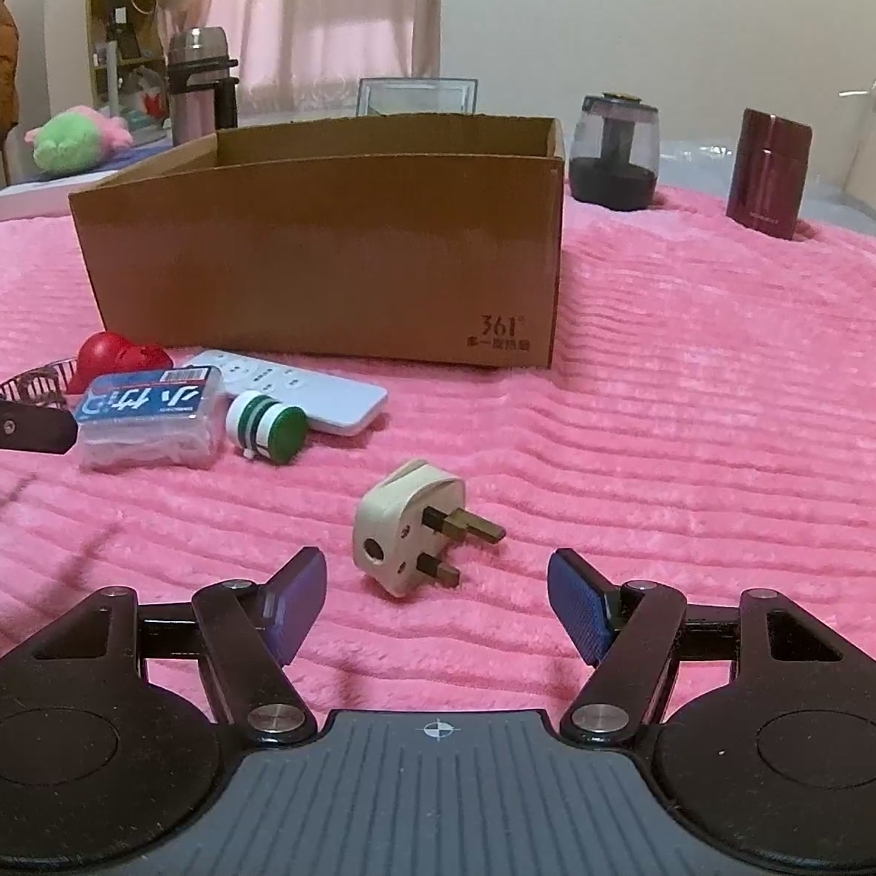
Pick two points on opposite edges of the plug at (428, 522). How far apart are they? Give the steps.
Actual size ≈ 5.1 cm
Opposite edges: (374, 578), (464, 486)
Size in pixels = √((464 - 374)² + (578 - 486)²) = 129 px
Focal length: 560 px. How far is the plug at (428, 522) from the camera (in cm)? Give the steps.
Depth = focal length × actual size / size in pixels = 560 × 5.1 / 129 = 22.1 cm
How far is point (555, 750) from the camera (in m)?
0.05
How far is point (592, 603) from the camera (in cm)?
9.9
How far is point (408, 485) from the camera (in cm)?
20.6
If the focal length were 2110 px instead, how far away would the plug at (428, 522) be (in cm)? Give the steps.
Depth = focal length × actual size / size in pixels = 2110 × 5.1 / 129 = 83.4 cm
